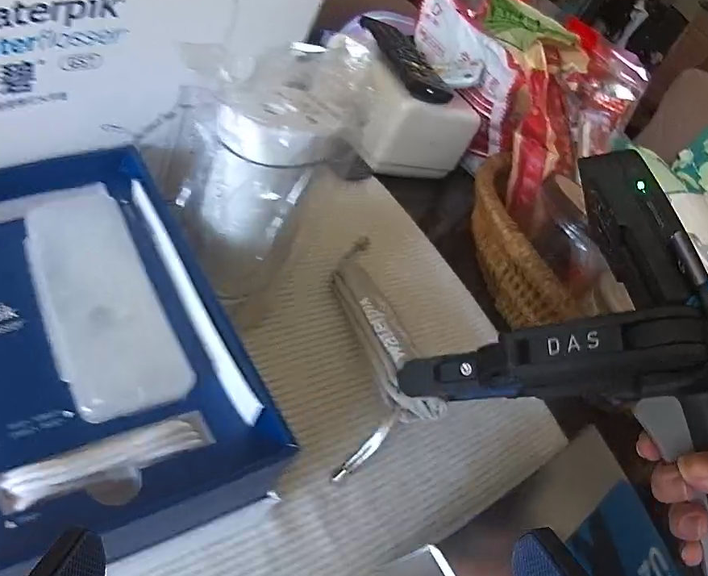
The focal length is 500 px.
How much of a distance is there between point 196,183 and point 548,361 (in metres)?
0.179

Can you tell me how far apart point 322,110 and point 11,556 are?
21.8cm

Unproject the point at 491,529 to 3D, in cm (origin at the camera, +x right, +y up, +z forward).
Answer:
(6.8, -11.2, 21.1)

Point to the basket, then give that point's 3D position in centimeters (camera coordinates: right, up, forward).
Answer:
(521,249), at (12.7, 3.2, 36.4)

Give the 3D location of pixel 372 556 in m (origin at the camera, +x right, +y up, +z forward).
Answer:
(0.012, -0.141, 0.236)

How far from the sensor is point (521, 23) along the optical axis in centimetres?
55.9

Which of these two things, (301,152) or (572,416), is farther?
(572,416)

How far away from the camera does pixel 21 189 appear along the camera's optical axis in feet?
0.704

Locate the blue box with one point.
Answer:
[14, 369]

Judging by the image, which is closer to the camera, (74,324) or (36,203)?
(74,324)

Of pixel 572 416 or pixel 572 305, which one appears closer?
pixel 572 305

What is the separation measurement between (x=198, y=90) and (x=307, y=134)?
90 millimetres

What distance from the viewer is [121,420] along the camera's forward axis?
0.537ft

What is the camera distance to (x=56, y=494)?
0.440 feet

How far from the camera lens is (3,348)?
159mm

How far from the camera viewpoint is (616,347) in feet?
0.517

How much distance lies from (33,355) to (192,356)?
66 mm

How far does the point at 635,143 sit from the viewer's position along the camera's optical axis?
1437 mm

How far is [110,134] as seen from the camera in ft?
0.781
